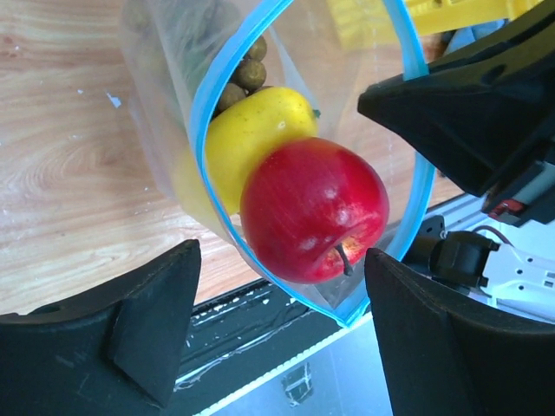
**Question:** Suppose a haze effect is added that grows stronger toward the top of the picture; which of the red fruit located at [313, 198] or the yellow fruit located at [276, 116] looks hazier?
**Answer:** the yellow fruit

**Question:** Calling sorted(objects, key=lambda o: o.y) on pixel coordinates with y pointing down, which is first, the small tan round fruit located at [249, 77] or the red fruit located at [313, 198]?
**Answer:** the small tan round fruit

